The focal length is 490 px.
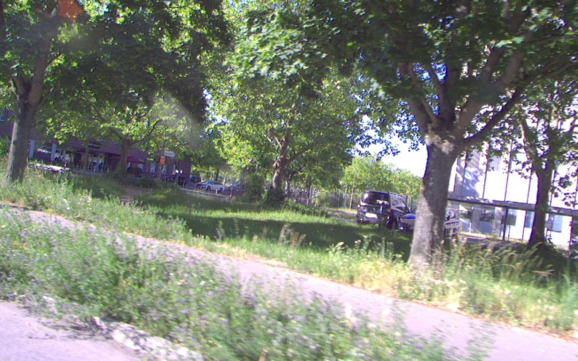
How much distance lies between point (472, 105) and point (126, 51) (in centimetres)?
760

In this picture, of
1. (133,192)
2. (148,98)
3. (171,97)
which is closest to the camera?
(148,98)

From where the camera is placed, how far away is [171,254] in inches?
316

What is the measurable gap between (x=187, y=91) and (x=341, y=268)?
28.0 ft

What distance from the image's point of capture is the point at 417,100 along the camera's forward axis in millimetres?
7459

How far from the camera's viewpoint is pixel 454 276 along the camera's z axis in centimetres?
731

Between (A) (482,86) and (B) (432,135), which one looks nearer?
(A) (482,86)

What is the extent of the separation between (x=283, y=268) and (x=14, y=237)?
4.41 meters

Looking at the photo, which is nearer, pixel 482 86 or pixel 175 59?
pixel 482 86

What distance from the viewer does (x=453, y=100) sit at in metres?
7.07

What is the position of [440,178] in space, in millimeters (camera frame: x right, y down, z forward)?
(2545, -27, 8169)

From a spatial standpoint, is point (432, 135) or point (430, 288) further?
point (432, 135)

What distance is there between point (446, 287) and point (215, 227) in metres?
8.52

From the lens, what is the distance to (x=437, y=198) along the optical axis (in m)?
8.18

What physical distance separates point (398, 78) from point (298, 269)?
137 inches

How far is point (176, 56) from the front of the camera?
1372 centimetres

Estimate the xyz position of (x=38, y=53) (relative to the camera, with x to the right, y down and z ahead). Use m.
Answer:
(-5.67, -2.75, 11.02)

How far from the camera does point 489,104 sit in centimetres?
696

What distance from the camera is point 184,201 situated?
23.4 m

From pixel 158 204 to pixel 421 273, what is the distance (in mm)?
16081

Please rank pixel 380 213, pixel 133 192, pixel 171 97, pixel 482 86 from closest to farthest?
pixel 482 86 < pixel 171 97 < pixel 380 213 < pixel 133 192

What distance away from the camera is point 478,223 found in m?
43.2

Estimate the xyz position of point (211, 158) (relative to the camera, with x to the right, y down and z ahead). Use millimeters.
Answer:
(-10136, -2762, 63592)
